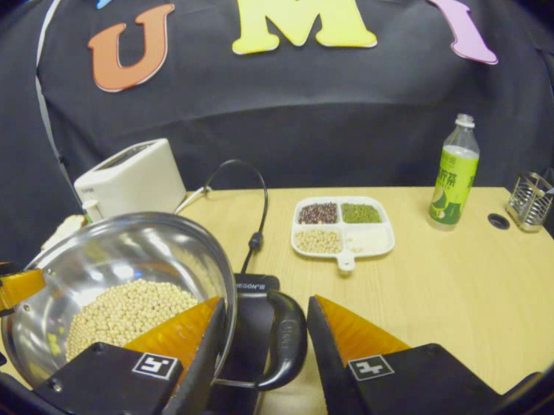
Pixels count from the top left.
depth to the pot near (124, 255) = 22.8 cm
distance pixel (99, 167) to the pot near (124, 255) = 23.2 cm
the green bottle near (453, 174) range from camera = 28.0 cm
